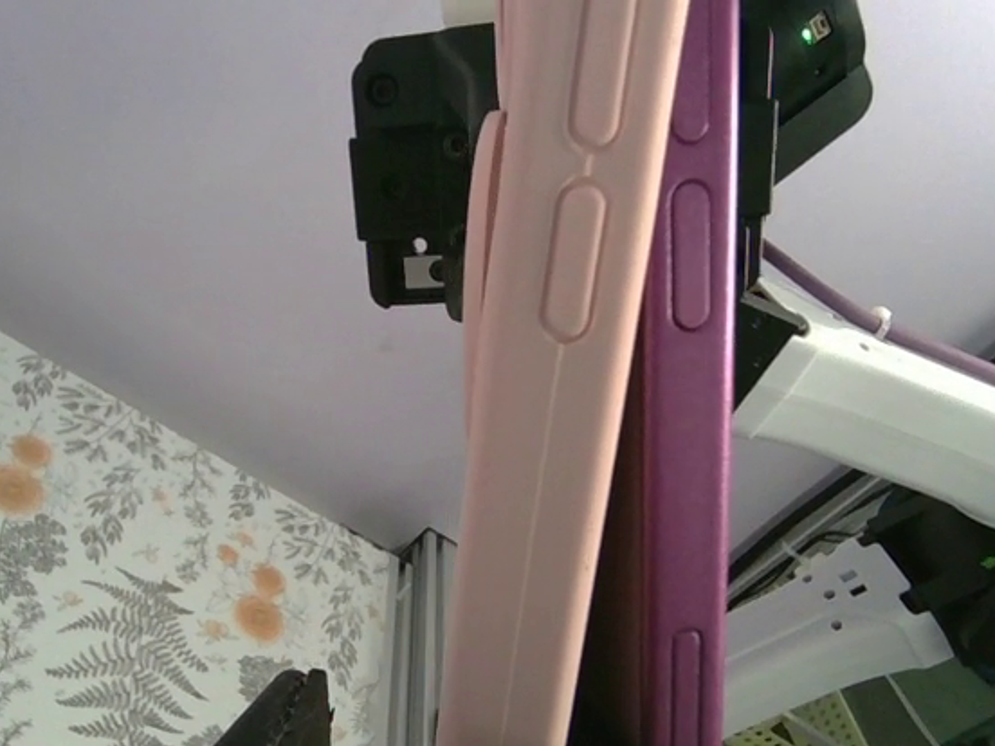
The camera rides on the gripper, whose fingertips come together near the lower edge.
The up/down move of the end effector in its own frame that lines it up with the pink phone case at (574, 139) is 6.6 centimeters up.
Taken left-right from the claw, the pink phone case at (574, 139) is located 1.1 centimeters to the right.
